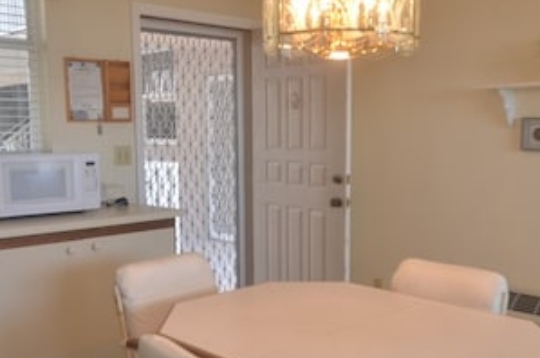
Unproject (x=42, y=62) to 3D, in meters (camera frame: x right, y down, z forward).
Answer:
(-1.21, -0.62, 3.34)

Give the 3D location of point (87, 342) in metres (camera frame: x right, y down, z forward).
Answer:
(-0.89, 0.80, 3.00)

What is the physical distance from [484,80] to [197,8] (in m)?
1.82

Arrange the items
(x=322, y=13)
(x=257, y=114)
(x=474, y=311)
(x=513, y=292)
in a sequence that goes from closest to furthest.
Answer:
(x=322, y=13) < (x=474, y=311) < (x=513, y=292) < (x=257, y=114)

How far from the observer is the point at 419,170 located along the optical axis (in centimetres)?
358

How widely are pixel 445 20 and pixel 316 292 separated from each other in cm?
185

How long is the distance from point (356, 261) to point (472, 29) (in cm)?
155

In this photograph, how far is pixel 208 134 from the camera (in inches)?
178

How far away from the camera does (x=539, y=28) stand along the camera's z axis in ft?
10.1

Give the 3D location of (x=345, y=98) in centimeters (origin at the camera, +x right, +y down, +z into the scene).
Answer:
(47, -50, 385)

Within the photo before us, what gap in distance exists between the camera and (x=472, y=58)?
333 centimetres

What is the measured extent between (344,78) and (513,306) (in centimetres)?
167

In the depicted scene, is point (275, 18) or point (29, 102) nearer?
point (275, 18)

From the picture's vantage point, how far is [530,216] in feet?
10.3

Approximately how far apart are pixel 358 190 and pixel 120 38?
1.70m

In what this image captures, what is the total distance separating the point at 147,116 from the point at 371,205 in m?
1.62

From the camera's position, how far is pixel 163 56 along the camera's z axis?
4.23 meters

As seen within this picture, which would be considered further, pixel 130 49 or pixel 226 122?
pixel 226 122

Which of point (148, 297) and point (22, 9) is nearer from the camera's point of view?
point (148, 297)

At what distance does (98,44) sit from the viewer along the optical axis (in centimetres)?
351

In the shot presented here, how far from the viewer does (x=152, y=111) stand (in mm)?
4236

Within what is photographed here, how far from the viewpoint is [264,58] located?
429cm

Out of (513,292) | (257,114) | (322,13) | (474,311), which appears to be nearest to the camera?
(322,13)
